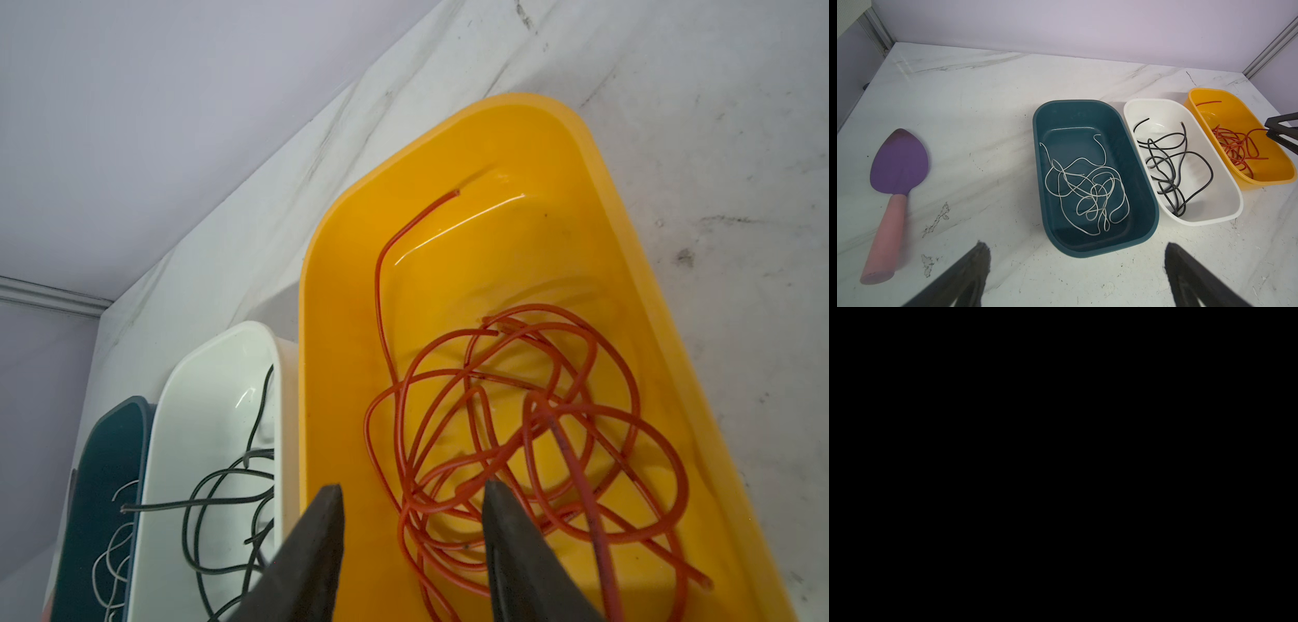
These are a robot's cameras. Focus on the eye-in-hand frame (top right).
Looking at the wrist camera feed, what's the up/down separation between the white bin @ (1153, 100) and the gripper's pointing line in m?
Answer:
Up 0.013 m
What's the distance from the claw tips to the trowel @ (898, 167) in m?
Answer:
0.330 m
Please report the left/right offset of the teal bin @ (1104, 248) from the gripper. Use m.
Answer:
Right 0.032 m
If the end effector travels 0.4 m straight along where it's pointed, does it stop short of the white bin @ (1153, 100)? (yes/no)
Answer:
No
What's the depth to the teal bin @ (1104, 248) in m?
Answer:
0.211 m
does the gripper need to shift left to line up with the white bin @ (1153, 100)
(yes/no)
Answer:
No
